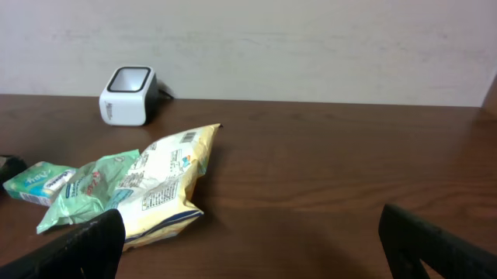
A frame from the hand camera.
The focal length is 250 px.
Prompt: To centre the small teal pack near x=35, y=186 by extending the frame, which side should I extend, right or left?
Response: left

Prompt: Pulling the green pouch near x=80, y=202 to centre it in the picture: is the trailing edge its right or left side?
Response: left

